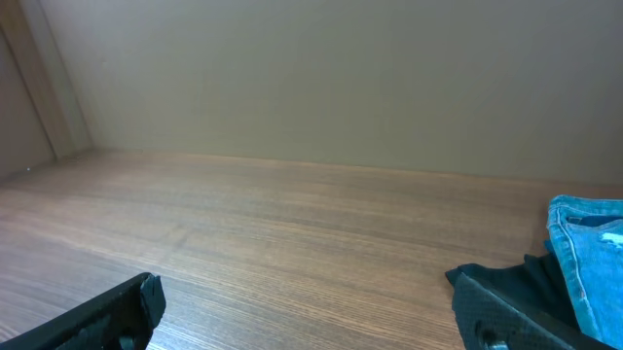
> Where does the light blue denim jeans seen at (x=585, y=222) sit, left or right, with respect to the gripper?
Right
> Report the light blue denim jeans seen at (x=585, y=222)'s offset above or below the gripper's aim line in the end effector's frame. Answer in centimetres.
Down 14.1 cm
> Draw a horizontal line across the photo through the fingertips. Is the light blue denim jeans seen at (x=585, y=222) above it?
Yes
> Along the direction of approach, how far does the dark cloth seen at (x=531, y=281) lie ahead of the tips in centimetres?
17.9 cm
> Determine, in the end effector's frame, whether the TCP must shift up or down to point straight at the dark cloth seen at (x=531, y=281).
Down
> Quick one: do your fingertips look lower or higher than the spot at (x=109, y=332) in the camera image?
Higher
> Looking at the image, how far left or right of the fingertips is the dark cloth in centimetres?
Right 23.0 cm
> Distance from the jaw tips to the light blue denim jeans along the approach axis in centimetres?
25.3 cm
